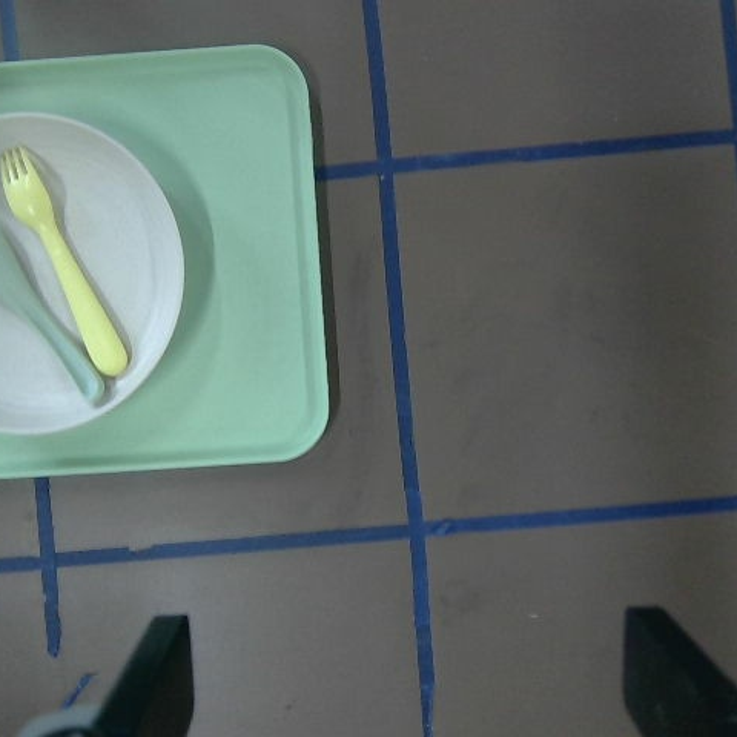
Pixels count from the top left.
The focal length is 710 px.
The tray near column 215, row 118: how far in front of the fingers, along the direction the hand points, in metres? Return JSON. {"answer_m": 0.329}
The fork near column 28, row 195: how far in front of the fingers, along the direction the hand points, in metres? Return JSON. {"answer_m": 0.311}
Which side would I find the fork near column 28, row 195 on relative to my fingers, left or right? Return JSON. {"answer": "left"}
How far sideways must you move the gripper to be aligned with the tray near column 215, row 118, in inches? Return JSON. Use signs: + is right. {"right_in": -4.1}
